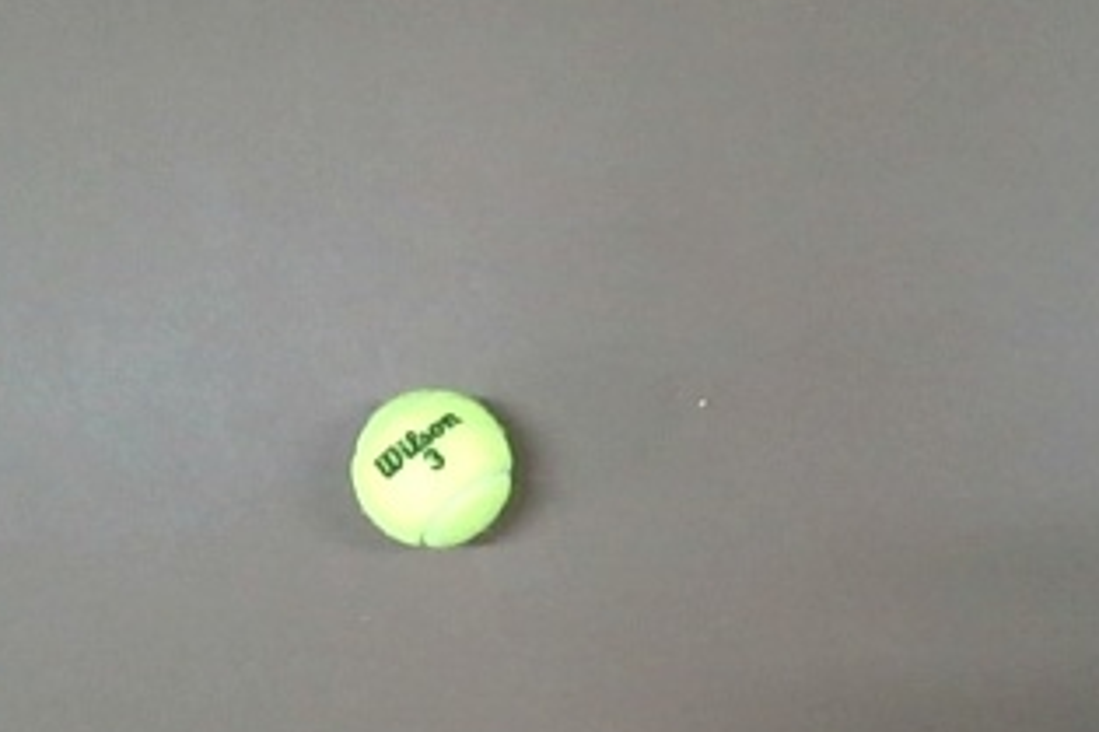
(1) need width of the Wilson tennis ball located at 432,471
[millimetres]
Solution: Maybe 68 millimetres.
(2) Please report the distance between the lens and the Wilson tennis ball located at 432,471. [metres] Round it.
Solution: The camera is 0.56 metres from the Wilson tennis ball located at 432,471.
